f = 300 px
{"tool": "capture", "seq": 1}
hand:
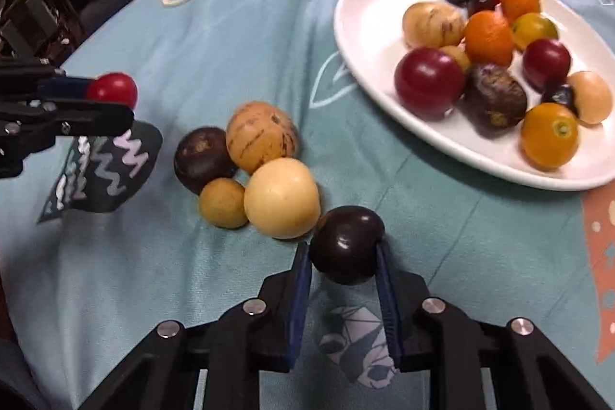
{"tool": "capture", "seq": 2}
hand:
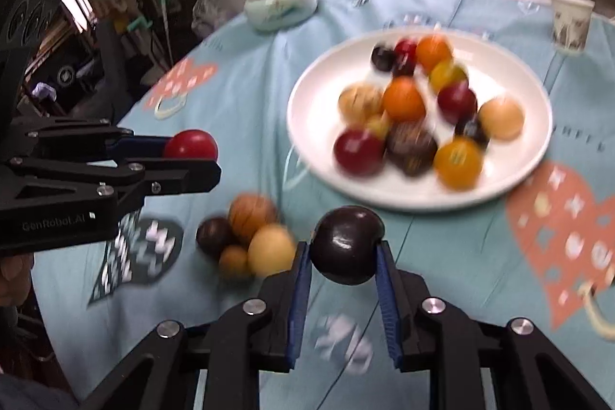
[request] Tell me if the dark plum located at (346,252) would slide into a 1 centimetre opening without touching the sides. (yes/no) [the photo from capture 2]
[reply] no
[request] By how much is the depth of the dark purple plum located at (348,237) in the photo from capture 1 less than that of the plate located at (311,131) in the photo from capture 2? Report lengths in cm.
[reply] 15.9
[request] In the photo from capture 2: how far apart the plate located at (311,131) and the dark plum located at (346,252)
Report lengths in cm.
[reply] 18.0
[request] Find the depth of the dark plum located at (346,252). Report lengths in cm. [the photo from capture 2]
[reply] 11.2
